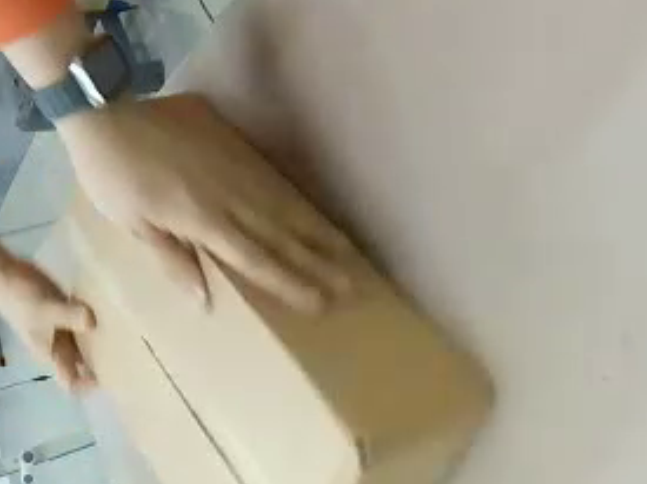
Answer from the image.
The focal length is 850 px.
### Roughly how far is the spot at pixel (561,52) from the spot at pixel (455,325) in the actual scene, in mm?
About 179 mm.

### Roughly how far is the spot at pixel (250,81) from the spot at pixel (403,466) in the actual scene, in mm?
About 299 mm.

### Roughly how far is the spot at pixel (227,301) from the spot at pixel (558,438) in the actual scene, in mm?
About 208 mm.

